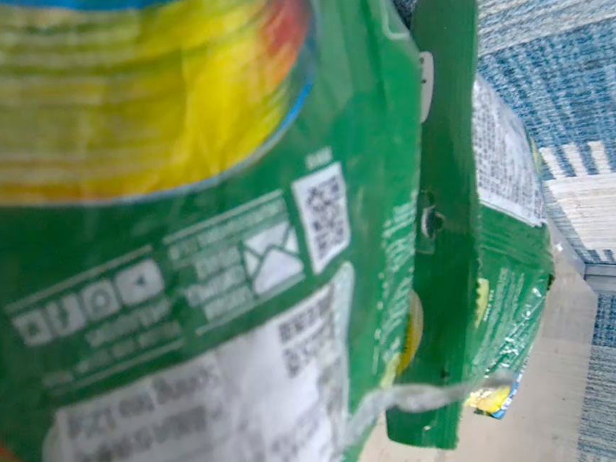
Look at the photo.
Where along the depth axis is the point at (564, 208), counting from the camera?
approximately 53.0 cm
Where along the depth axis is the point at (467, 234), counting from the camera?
approximately 17.3 cm
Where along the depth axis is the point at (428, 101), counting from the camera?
approximately 17.9 cm
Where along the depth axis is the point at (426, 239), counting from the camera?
approximately 16.9 cm
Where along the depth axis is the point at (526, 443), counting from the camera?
approximately 43.9 cm
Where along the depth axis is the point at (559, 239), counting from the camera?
approximately 56.9 cm
